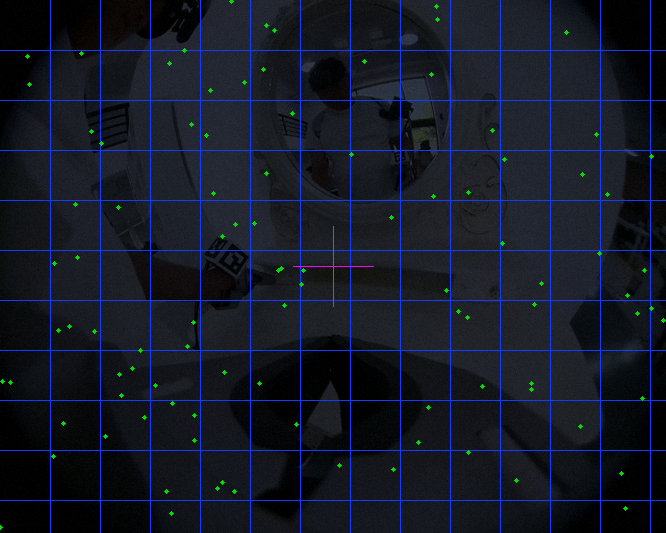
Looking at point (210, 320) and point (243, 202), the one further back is point (243, 202).
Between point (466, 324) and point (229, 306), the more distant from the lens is point (229, 306).
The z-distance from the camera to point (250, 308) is 17.1 inches.
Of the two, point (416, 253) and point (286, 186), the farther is point (286, 186).
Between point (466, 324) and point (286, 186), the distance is 22.1 inches.
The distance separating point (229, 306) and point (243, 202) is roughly 18.4 inches.
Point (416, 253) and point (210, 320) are 24.5 inches apart.
